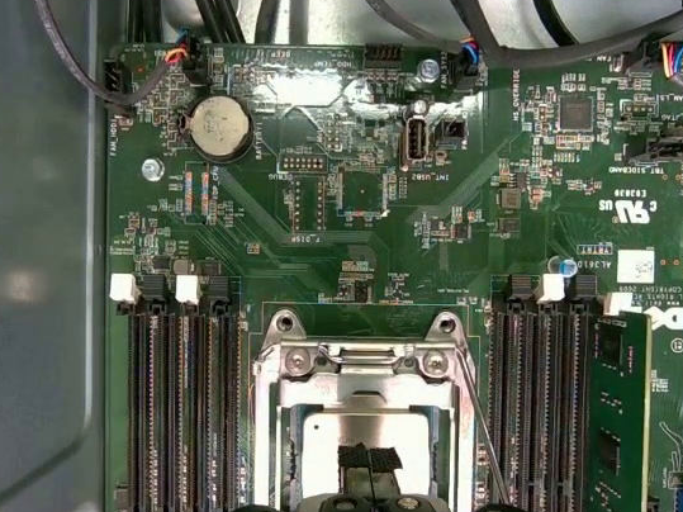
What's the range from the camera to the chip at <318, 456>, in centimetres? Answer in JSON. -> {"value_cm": 16.3}
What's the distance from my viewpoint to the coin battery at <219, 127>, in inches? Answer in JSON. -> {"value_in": 6.6}
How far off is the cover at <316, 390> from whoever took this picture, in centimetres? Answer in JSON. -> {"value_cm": 16.5}
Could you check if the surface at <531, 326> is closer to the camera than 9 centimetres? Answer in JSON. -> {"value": false}
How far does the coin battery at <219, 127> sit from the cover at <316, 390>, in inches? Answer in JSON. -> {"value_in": 3.7}
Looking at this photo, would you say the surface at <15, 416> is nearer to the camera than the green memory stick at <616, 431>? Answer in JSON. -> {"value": true}
